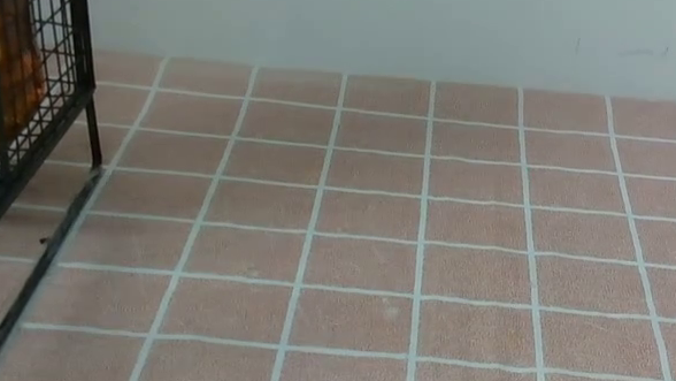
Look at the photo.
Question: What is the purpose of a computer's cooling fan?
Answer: It moves air to carry heat away from the components.

Question: Determine whether point (306, 280) is located at a distance greater than 0.2 meters from the camera. Yes or no?
Answer: Yes

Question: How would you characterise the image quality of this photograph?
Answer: Slightly soft, with muted lighting.

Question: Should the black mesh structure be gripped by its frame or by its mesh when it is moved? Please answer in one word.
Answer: Frame.

Question: Does the camera see the pink tiled table near (582, 315) from a shorter distance than point (493, 208)? Yes or no?
Answer: Yes

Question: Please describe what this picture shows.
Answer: The picture shows a pinkish surface with a pale grid pattern in front of a plain light wall, with part of a black wire-mesh structure holding something orange at the left edge.

